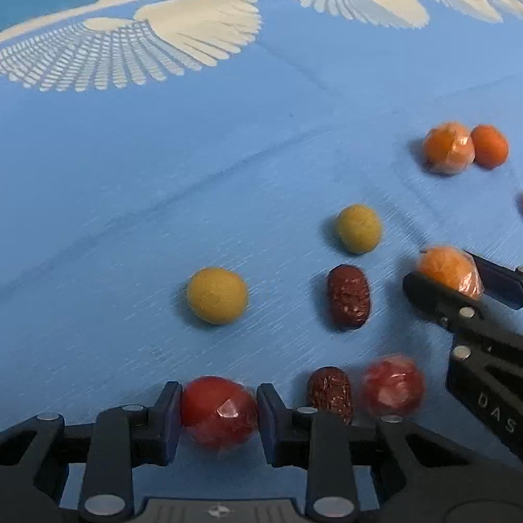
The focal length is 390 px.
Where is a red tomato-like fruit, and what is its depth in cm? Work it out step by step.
Pixel: (217, 409)
Edge pixels: (218, 377), (218, 450)
Span in pixels = 450 - 377 = 73 px
True span ~ 2.8 cm
Depth = focal length * true span / span in pixels = 390 * 2.8 / 73 = 15.0 cm
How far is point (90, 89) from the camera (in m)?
0.254
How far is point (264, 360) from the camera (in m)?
0.178
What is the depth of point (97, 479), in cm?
6.8
